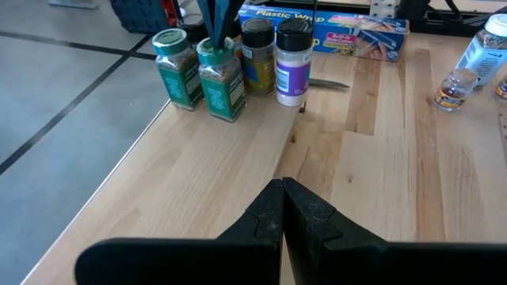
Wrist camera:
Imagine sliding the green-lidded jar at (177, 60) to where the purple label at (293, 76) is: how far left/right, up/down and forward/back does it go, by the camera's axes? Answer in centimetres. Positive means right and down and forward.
[+14.8, +1.8, +1.0]
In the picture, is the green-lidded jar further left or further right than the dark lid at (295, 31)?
left
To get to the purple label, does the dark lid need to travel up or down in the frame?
down
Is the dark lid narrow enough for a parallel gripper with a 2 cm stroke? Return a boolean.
false
